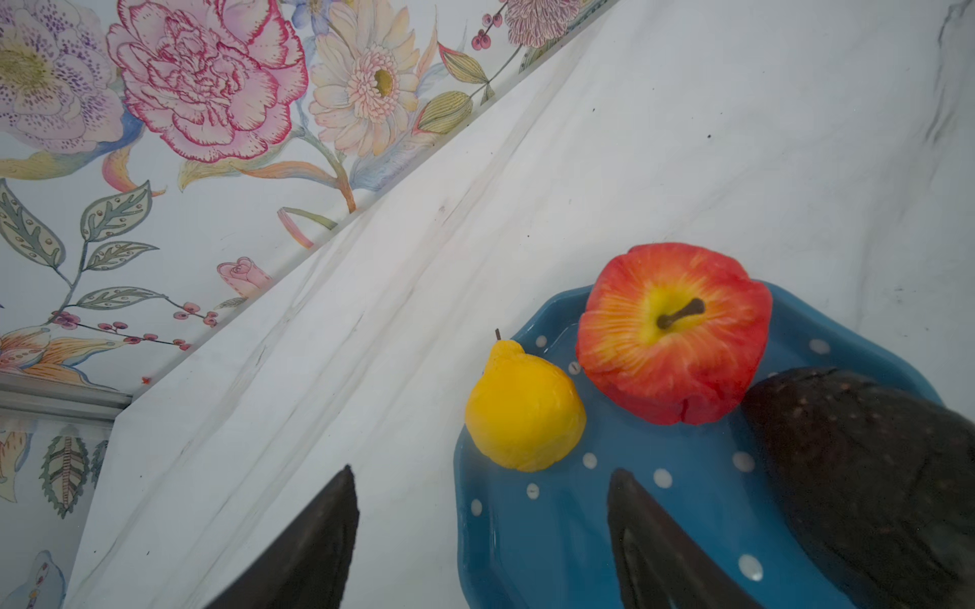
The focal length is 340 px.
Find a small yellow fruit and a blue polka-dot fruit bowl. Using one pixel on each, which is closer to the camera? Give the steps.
Small yellow fruit: at (526, 413), depth ≈ 14.2 cm
Blue polka-dot fruit bowl: at (533, 531), depth ≈ 16.7 cm
Comparison: 14.2 < 16.7
Closer to the camera: small yellow fruit
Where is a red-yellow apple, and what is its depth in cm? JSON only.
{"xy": [678, 313], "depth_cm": 11.5}
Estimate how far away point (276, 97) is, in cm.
31.4
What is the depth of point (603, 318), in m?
0.127
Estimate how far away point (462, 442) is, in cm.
18.7
